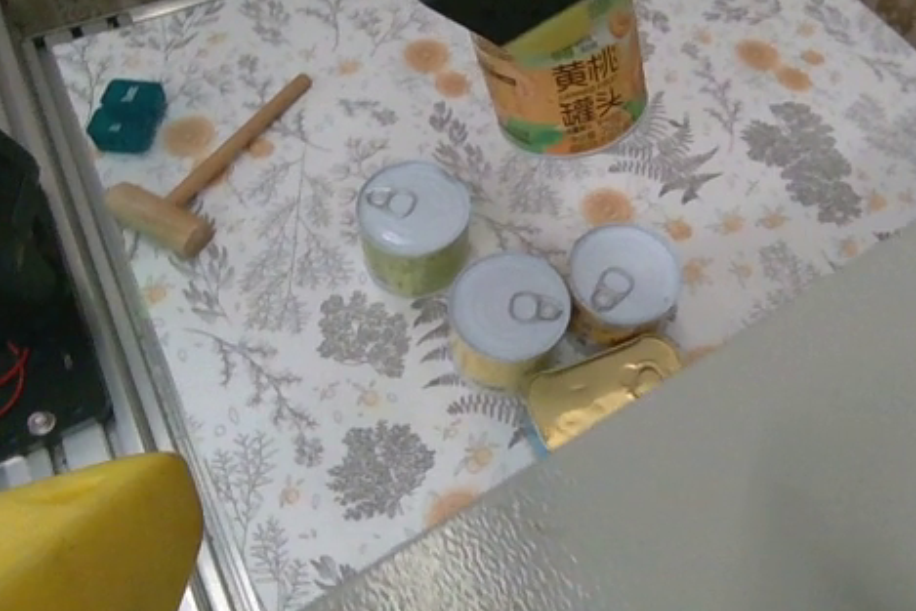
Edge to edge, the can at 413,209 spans 7.0 centimeters.
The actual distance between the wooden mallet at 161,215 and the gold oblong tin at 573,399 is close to 30.9 centimeters.
